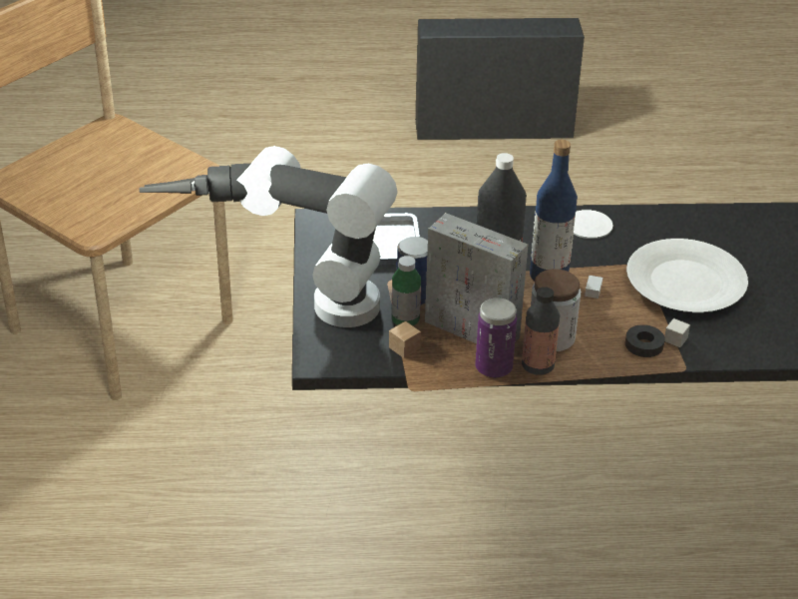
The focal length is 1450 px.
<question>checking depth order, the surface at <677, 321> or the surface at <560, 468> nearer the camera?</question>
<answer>The surface at <677, 321> is nearer.</answer>
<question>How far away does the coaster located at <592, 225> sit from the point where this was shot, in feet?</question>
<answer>Depth: 9.7 feet.</answer>
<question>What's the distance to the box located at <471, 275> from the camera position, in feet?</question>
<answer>Close to 8.5 feet.</answer>
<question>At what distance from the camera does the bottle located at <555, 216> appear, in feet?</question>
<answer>Maybe 8.9 feet.</answer>
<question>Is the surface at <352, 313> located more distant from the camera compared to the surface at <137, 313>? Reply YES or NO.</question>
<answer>NO</answer>
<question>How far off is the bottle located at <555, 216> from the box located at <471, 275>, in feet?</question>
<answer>About 0.8 feet, straight-line.</answer>
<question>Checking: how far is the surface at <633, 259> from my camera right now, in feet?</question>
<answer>Its depth is about 9.3 feet.</answer>
